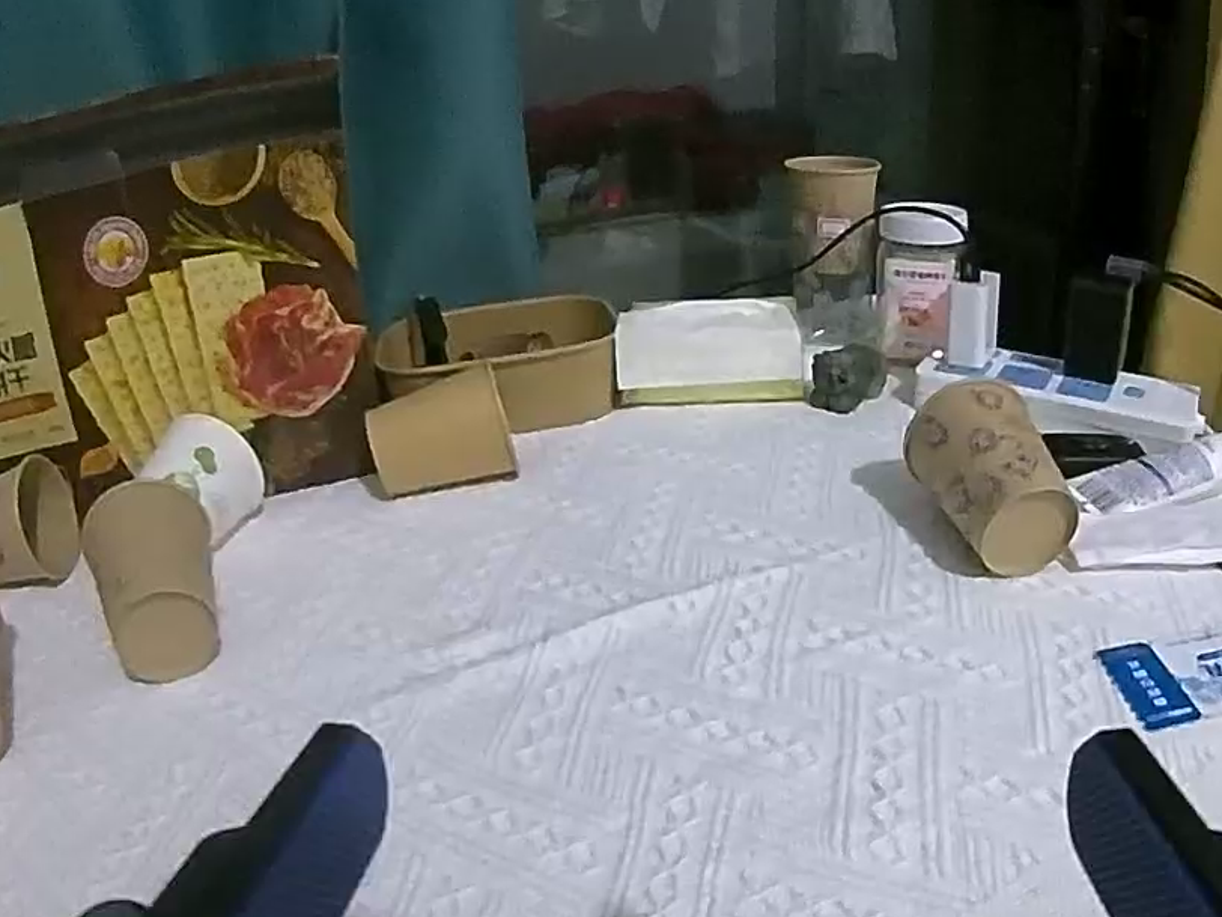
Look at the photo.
(1) Sweeping across the image from its right edge, which of the brown paper cup at (x=978, y=455) or the white cup at (x=200, y=455) would the gripper draw level with first?
Solution: the brown paper cup
(2) For someone facing the camera, would it be right to tell them the brown paper cup at (x=978, y=455) is on their right compared to the white cup at (x=200, y=455)?
Solution: no
